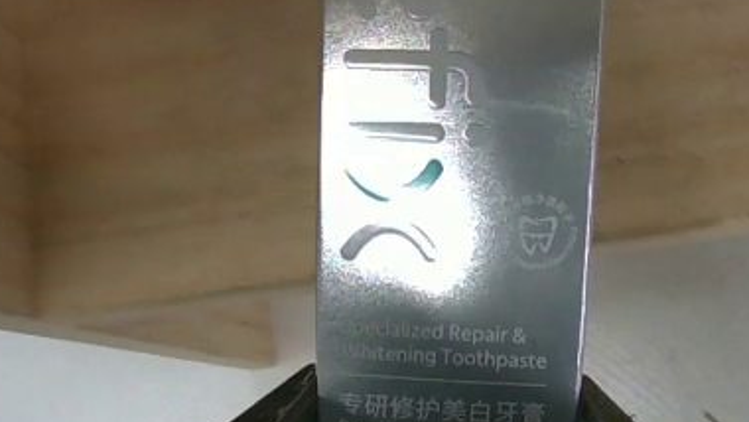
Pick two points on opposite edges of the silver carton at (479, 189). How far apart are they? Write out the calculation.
Real size ≈ 4.2 cm
Edges: (320, 187), (592, 191)
Size in pixels = √((592 − 320)² + (191 − 187)²) = 272 px
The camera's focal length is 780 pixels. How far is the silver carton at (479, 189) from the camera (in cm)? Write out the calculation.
Depth = focal length × real size ÷ size in pixels = 780 × 4.2 ÷ 272 = 12.0 cm
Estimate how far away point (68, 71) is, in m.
0.201
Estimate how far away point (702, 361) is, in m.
0.401
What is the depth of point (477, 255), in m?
0.122
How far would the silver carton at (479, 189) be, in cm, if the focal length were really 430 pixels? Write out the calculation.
Depth = focal length × real size ÷ size in pixels = 430 × 4.2 ÷ 272 = 6.6 cm
